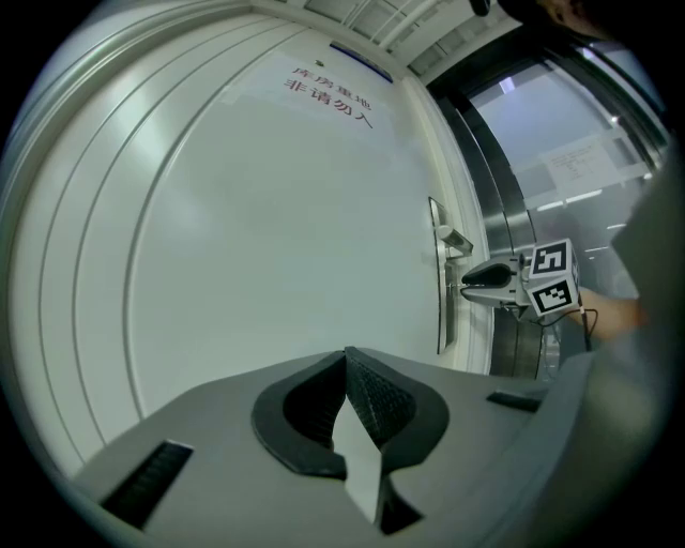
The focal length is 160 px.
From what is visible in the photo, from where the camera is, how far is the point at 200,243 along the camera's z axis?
4.38 inches

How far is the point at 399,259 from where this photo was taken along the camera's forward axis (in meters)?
0.239

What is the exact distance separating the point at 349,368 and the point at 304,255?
11.3cm

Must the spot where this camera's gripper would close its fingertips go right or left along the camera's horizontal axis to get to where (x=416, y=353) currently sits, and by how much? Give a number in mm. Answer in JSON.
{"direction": "right", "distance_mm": 110}

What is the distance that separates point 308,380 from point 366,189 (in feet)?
0.779

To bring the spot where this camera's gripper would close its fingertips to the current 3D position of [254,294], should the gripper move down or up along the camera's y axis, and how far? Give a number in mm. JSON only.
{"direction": "up", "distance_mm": 33}

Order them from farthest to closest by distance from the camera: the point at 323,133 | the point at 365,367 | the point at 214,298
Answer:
the point at 323,133
the point at 214,298
the point at 365,367

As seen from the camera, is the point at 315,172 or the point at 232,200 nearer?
the point at 232,200

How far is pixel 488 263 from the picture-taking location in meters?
0.248

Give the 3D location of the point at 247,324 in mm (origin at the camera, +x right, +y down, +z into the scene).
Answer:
(-85, 47, 125)

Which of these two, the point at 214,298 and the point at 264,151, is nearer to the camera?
the point at 214,298

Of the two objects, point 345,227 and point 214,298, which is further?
point 345,227

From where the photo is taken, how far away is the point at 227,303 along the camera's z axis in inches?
4.68

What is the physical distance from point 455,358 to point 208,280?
0.457 metres

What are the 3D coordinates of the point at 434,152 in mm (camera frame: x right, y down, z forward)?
(280, -378, 402)

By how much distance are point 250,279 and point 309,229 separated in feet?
0.259

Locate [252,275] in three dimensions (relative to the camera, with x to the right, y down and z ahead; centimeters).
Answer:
(-8.4, 0.3, 13.3)

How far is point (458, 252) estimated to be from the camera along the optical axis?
0.296m

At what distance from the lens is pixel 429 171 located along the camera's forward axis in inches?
14.09

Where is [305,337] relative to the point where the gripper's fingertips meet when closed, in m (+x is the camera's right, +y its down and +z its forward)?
(-0.047, 0.012, 0.041)

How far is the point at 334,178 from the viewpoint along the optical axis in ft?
0.637

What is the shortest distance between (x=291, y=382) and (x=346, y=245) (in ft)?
0.503

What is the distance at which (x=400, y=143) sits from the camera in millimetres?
307

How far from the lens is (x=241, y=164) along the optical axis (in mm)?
134

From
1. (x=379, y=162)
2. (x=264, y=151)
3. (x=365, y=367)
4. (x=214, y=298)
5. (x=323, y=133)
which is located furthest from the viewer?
(x=379, y=162)

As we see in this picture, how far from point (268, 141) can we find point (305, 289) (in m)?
0.181

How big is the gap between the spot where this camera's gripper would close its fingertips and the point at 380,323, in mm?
102
